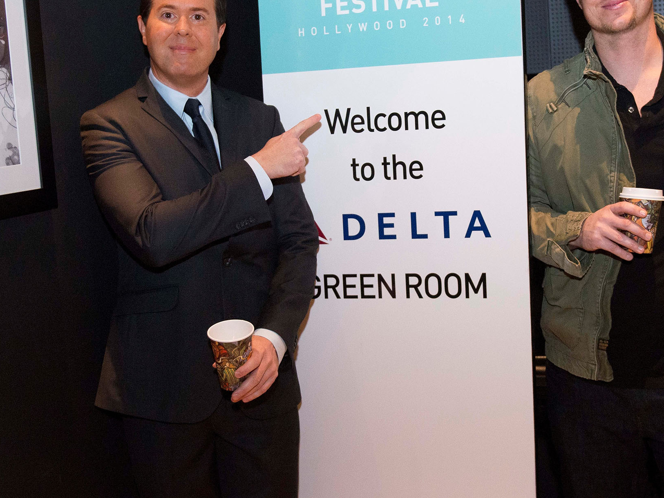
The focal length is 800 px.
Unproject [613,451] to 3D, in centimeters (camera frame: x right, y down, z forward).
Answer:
(78, 56, 216)

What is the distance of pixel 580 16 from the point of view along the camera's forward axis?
123 inches

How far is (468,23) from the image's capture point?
225 cm

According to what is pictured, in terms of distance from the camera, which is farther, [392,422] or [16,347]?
[392,422]

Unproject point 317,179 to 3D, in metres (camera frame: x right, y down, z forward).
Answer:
(-0.04, -0.21, 2.47)

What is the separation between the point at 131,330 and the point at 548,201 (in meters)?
1.22

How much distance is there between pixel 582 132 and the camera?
7.00 ft

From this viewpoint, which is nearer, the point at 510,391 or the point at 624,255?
the point at 624,255

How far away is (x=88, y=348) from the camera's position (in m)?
2.27

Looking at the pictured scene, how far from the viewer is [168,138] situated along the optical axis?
2106 mm

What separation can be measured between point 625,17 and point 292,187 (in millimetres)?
1013

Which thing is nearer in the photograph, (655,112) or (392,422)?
(655,112)

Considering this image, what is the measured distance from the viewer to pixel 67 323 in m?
2.19

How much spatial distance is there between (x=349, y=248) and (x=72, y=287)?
789 mm

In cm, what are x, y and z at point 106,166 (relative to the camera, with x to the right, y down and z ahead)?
(-55, -20, 204)

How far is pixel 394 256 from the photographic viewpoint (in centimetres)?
241

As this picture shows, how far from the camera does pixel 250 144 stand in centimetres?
225

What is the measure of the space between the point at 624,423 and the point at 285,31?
151 cm

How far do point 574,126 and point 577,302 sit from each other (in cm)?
49

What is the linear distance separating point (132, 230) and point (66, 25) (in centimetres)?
62

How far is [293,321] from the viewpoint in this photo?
86.9 inches
